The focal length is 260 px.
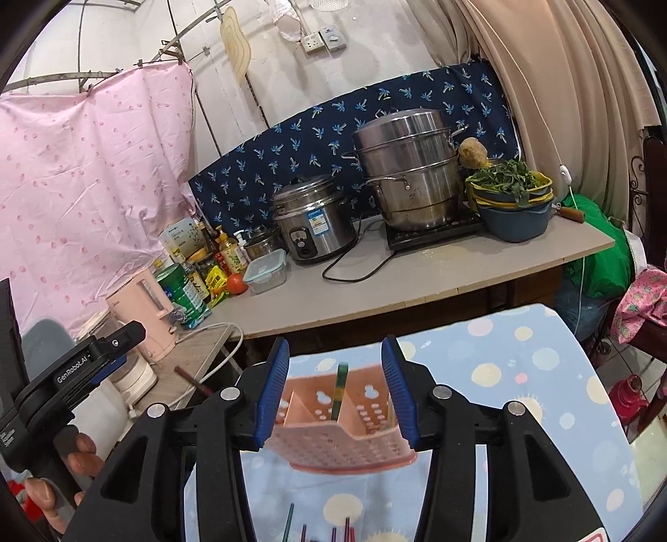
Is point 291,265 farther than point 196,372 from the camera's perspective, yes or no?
Yes

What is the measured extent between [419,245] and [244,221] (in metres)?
0.835

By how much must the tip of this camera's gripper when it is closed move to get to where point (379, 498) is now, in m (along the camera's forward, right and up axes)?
(0.097, 0.052, -0.227)

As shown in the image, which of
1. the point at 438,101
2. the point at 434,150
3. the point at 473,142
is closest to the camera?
the point at 434,150

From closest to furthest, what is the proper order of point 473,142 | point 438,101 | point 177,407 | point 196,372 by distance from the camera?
1. point 177,407
2. point 196,372
3. point 473,142
4. point 438,101

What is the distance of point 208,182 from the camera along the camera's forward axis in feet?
3.459

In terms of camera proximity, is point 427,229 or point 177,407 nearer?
point 177,407

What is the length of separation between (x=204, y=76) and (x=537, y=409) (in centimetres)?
162.5

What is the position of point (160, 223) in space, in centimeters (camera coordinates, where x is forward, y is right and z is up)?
(92.4, -76.6, 24.7)

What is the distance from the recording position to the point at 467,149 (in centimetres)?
64.0

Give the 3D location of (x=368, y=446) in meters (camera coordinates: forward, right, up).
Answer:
(0.231, 0.035, -0.175)

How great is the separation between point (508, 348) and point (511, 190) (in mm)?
350

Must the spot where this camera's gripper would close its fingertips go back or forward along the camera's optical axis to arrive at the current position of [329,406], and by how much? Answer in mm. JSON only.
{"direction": "forward", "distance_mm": 166}

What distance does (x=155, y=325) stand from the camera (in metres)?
0.603

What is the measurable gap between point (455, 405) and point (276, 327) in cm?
57.2

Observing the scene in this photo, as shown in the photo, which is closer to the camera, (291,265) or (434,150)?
(434,150)

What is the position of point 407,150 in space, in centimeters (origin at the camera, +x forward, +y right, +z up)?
(56.8, 18.0, 32.3)

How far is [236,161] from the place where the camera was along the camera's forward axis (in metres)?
0.986

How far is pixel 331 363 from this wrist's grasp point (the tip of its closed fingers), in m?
0.377

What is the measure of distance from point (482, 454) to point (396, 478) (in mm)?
110

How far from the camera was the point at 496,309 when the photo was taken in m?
0.646

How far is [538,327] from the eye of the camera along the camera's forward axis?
0.339m

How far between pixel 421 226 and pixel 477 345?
15.33 inches

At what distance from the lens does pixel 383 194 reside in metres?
0.668

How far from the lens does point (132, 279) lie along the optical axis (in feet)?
1.823

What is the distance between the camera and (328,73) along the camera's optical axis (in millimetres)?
845

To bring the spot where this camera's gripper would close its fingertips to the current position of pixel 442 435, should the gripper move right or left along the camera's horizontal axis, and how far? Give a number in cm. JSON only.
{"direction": "right", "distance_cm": 2.9}
